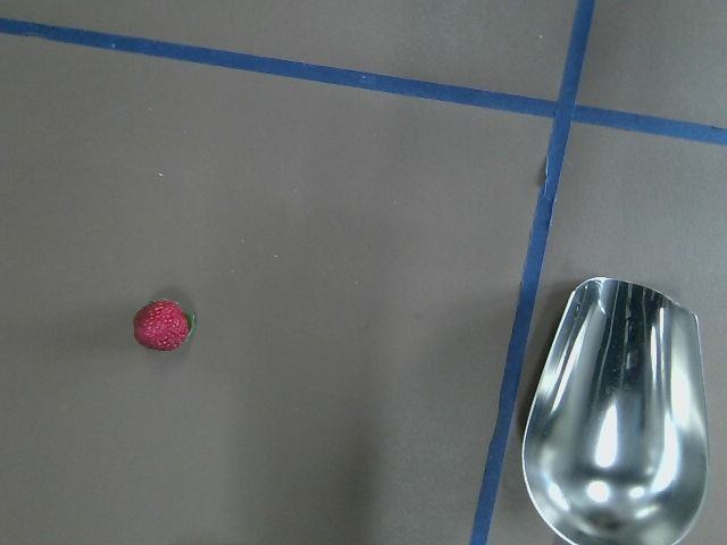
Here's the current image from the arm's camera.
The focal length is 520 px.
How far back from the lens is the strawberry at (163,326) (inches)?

12.4

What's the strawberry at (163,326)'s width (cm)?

3.2

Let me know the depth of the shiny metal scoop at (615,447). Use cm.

29.5

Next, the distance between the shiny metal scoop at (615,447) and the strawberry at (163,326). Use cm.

27.0

